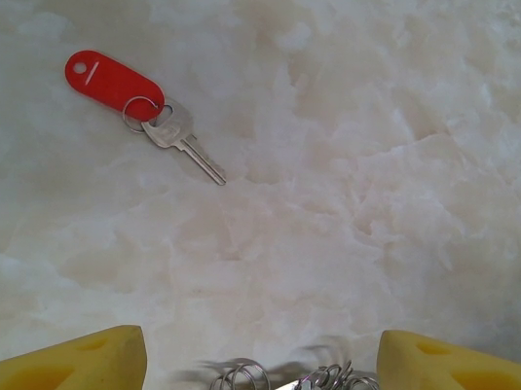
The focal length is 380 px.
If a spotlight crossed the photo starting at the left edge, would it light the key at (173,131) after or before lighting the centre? Before.
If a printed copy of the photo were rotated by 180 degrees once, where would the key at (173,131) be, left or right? Right.
